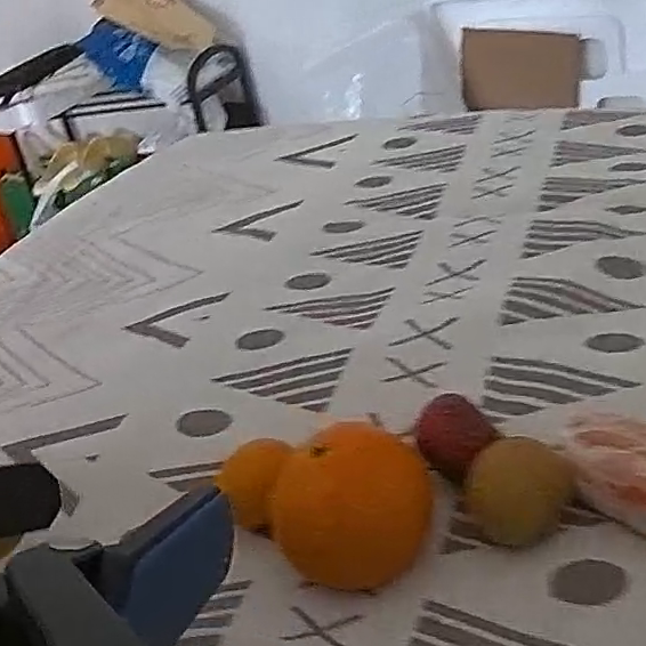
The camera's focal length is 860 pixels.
A point one quarter of the way from the brownish fruit located at <515, 489> toward the large orange located at <353, 506> lies on which side of the brownish fruit located at <515, 489>, left or right?
(A) right
(B) left
(B) left
A point one quarter of the way from the large orange located at <353, 506> toward the brownish fruit located at <515, 489> lies on which side of the large orange located at <353, 506>, right or left?
(A) right
(B) left
(A) right
